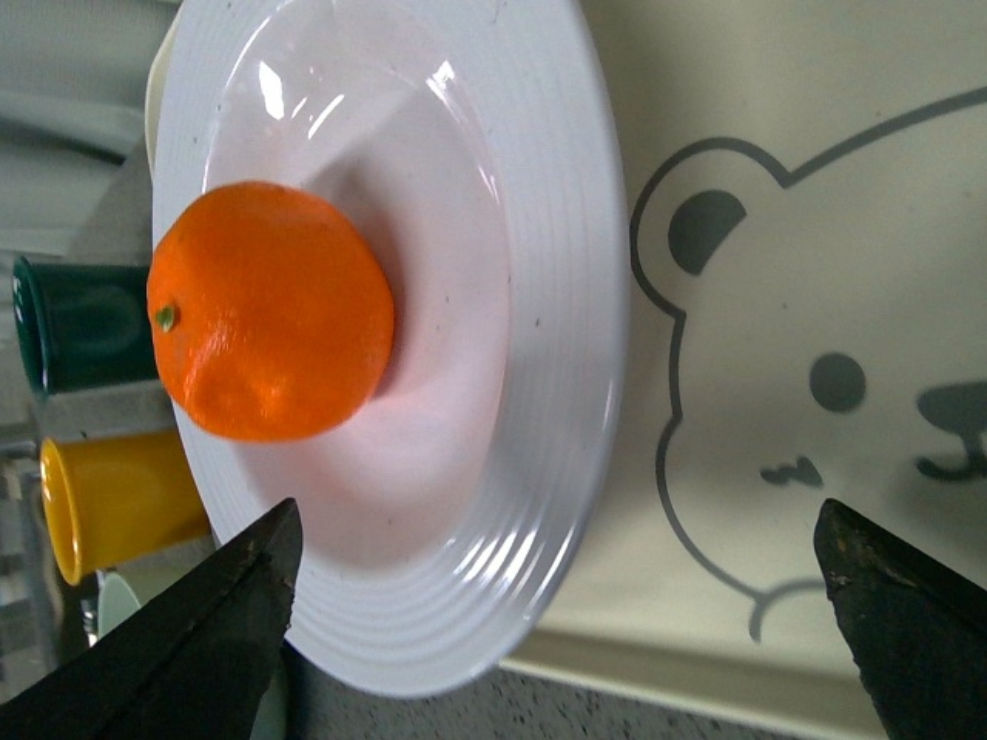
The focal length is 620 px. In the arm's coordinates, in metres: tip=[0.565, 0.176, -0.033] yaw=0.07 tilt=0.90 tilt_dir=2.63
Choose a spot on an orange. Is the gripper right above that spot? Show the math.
Orange: at (272, 304)
Spot straight below the gripper: (593, 499)
Gap right in the picture ≈ -0.083 m
Gap up in the picture ≈ 0.035 m
Picture right, in the arm's axes = (cos(yaw), sin(yaw)) = (cos(0.07), sin(0.07)) = (0.998, 0.070)
Picture up, in the arm's axes = (-sin(yaw), cos(yaw)) = (-0.070, 0.998)
Move = gap right * picture right + gap up * picture up = -0.083 * (0.998, 0.070) + 0.035 * (-0.070, 0.998) = (-0.085, 0.029) m
Target = tip + move = (0.565, 0.176) + (-0.085, 0.029) = (0.480, 0.205) m
Distance to move = sqrt((-0.085)^2 + 0.029^2) = 0.090 m
Lined up (within 0.02 m)? 0.090 >= 0.02, so no
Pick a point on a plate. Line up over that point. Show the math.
Plate: at (437, 116)
Spot straight below the gripper: (593, 499)
Gap right in the picture ≈ -0.065 m
Gap up in the picture ≈ 0.086 m
Picture right, in the arm's axes = (cos(yaw), sin(yaw)) = (cos(0.07), sin(0.07)) = (0.998, 0.070)
Picture up, in the arm's axes = (-sin(yaw), cos(yaw)) = (-0.070, 0.998)
Move = gap right * picture right + gap up * picture up = -0.065 * (0.998, 0.070) + 0.086 * (-0.070, 0.998) = (-0.071, 0.081) m
Target = tip + move = (0.565, 0.176) + (-0.071, 0.081) = (0.494, 0.257) m
Distance to move = sqrt((-0.071)^2 + 0.081^2) = 0.108 m
Already lined up (within 0.02 m)? 0.108 >= 0.02, so no
